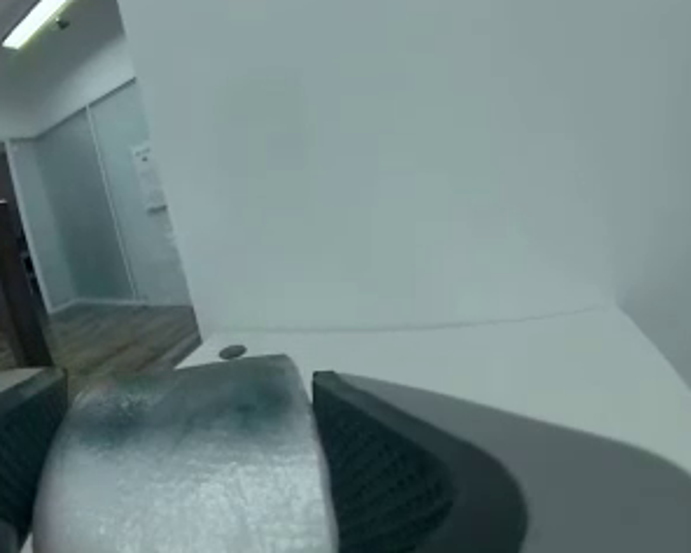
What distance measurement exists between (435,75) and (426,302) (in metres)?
0.401

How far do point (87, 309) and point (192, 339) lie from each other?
2.219 meters

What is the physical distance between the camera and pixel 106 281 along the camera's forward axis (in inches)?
153.64

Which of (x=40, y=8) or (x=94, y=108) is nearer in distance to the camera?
(x=40, y=8)

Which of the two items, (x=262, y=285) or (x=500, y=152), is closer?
(x=500, y=152)

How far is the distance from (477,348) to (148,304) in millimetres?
4140

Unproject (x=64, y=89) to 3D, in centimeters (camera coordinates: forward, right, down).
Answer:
(275.2, -306.9, -212.8)

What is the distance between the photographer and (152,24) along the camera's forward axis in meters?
0.598

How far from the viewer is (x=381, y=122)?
24.20 inches

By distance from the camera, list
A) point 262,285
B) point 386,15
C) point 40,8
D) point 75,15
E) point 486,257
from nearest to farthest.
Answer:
point 386,15 → point 486,257 → point 262,285 → point 40,8 → point 75,15

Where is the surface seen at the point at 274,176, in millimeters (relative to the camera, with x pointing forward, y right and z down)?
(687, -134, -199)

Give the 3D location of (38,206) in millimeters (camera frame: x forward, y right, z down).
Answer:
(3448, -4031, -821)

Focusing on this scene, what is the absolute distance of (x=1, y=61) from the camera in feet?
7.788

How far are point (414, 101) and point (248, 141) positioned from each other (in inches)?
12.87

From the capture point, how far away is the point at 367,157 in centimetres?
64.1

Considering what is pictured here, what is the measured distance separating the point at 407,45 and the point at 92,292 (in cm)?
502.0

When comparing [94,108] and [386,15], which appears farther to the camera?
[94,108]

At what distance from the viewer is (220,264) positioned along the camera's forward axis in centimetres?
79.0

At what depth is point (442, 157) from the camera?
2.032ft

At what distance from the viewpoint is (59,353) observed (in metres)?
2.662

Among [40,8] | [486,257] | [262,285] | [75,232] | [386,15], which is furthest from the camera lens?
[75,232]

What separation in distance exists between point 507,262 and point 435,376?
23.6cm

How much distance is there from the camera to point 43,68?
2655 mm
